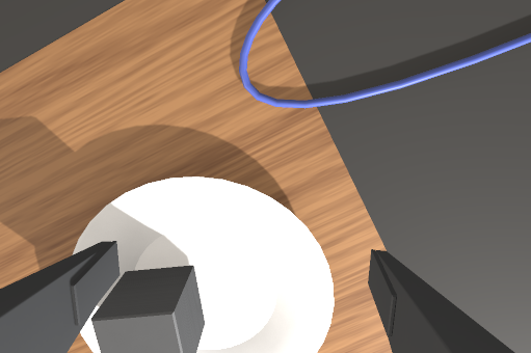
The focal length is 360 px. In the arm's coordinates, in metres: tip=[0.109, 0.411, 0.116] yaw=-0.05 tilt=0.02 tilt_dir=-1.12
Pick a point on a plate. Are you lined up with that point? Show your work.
Plate: at (237, 280)
Spot straight below the gripper: (261, 172)
Offset right in the picture ≈ -0.017 m
Offset up in the picture ≈ -0.091 m
Picture right, in the arm's axes = (cos(yaw), sin(yaw)) = (cos(-0.05), sin(-0.05)) = (0.999, -0.050)
Picture up, in the arm's axes = (-sin(yaw), cos(yaw)) = (0.050, 0.999)
Move = offset right × picture right + offset up × picture up = -0.017 × (0.999, -0.050) + (-0.091) × (0.050, 0.999) = (-0.022, -0.090) m
New position = tip + move = (0.109, 0.411) + (-0.022, -0.090) = (0.087, 0.321) m
Distance to move = √((-0.022)² + (-0.090)²) = 0.093 m
Lined up (within 0.02 m)? 0.093 ≥ 0.02, so no
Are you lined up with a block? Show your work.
Block: at (151, 326)
Spot straight below the gripper: (261, 172)
Offset right in the picture ≈ -0.066 m
Offset up in the picture ≈ -0.086 m
Picture right, in the arm's axes = (cos(yaw), sin(yaw)) = (cos(-0.05), sin(-0.05)) = (0.999, -0.050)
Picture up, in the arm's axes = (-sin(yaw), cos(yaw)) = (0.050, 0.999)
Move = offset right × picture right + offset up × picture up = -0.066 × (0.999, -0.050) + (-0.086) × (0.050, 0.999) = (-0.070, -0.083) m
New position = tip + move = (0.109, 0.411) + (-0.070, -0.083) = (0.039, 0.328) m
Distance to move = √((-0.070)² + (-0.083)²) = 0.109 m
Lined up (within 0.02 m)? 0.109 ≥ 0.02, so no
